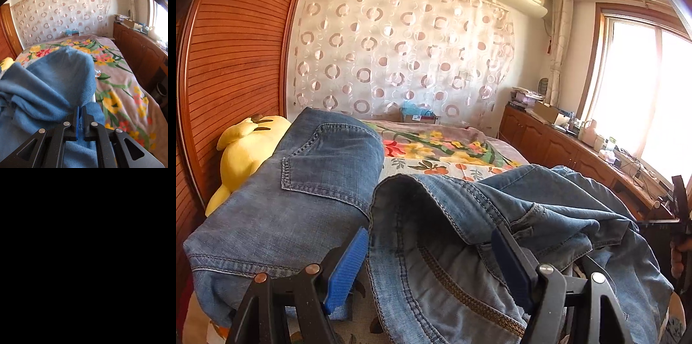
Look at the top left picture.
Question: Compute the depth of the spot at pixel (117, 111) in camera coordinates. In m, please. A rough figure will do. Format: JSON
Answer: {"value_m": 0.38}

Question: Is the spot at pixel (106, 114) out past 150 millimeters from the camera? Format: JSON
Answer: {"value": true}

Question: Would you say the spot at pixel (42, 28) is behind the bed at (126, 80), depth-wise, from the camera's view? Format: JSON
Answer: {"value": true}

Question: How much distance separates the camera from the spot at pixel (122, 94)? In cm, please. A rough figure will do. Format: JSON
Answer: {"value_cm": 45}

